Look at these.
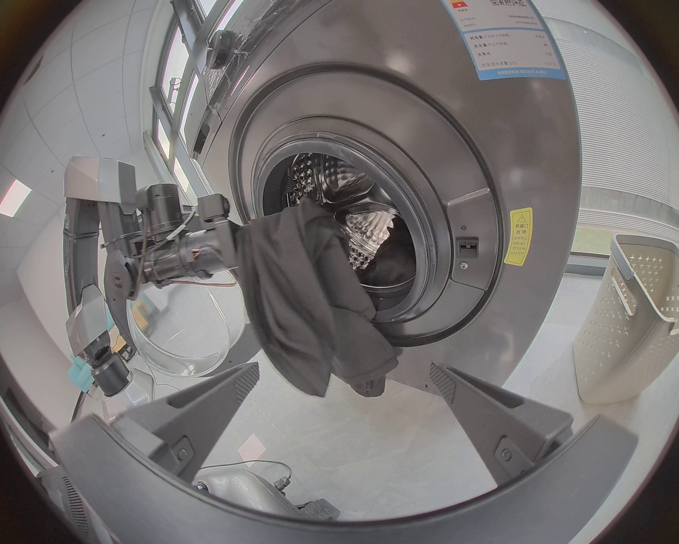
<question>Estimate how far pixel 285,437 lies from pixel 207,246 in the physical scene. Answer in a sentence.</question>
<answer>The real-world distance between pixel 207,246 and pixel 285,437 is approximately 60.7 centimeters.</answer>
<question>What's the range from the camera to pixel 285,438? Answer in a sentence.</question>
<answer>Relative to the camera, pixel 285,438 sits at a depth of 43.8 centimeters.</answer>
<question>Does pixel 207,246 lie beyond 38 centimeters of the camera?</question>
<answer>No.</answer>
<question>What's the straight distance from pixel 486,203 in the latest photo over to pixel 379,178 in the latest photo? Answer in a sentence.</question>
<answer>The distance of pixel 486,203 in the latest photo from pixel 379,178 in the latest photo is about 9.6 centimeters.</answer>
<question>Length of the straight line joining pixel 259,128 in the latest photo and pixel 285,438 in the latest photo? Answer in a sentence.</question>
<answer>From pixel 259,128 in the latest photo to pixel 285,438 in the latest photo it is 75.3 centimeters.</answer>
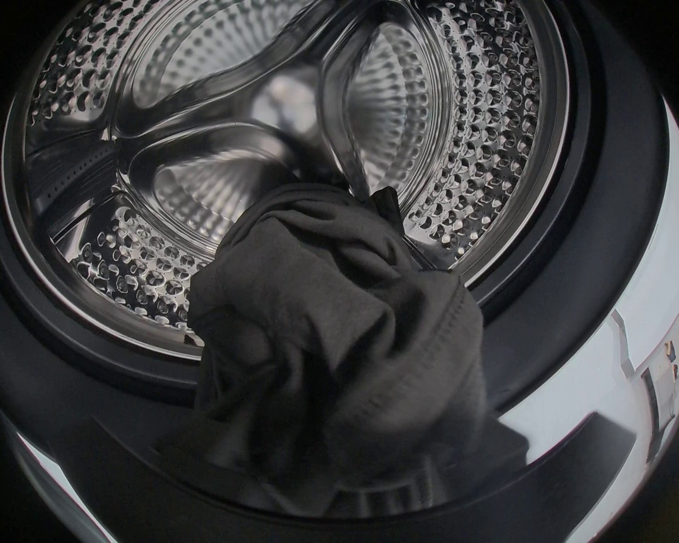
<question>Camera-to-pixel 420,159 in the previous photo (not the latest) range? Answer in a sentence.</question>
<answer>Pixel 420,159 in the previous photo (not the latest) sits 13.1 centimeters from the camera.</answer>
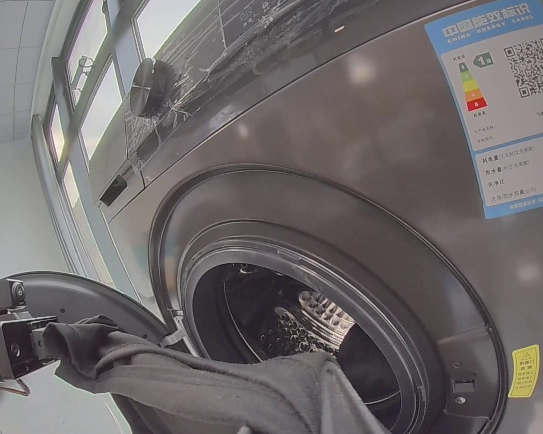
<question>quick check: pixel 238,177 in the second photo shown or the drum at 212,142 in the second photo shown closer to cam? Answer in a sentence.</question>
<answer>Checking pixel 238,177 in the second photo shown against the drum at 212,142 in the second photo shown, the one with less depth is the drum at 212,142 in the second photo shown.</answer>
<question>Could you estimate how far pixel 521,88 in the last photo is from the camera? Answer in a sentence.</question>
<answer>The scene depth at pixel 521,88 in the last photo is 8.1 centimeters.</answer>
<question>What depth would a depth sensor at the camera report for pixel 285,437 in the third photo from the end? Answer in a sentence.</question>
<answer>The depth of pixel 285,437 in the third photo from the end is 44.0 centimeters.</answer>
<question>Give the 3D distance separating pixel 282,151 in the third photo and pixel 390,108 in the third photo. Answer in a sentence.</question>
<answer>Pixel 282,151 in the third photo and pixel 390,108 in the third photo are 7.5 centimeters apart.</answer>
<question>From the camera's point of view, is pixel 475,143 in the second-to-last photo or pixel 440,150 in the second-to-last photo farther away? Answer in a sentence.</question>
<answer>Between pixel 440,150 in the second-to-last photo and pixel 475,143 in the second-to-last photo, the greater distance from the camera belongs to pixel 440,150 in the second-to-last photo.</answer>
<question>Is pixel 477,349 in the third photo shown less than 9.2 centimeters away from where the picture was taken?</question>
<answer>No.</answer>
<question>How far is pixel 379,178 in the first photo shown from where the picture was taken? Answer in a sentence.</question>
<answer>From where the picture was taken, pixel 379,178 in the first photo shown is about 16.0 centimeters away.</answer>
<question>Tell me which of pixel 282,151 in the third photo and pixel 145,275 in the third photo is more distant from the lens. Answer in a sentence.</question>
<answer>In terms of distance to the camera, between pixel 282,151 in the third photo and pixel 145,275 in the third photo the larger belongs to pixel 145,275 in the third photo.</answer>
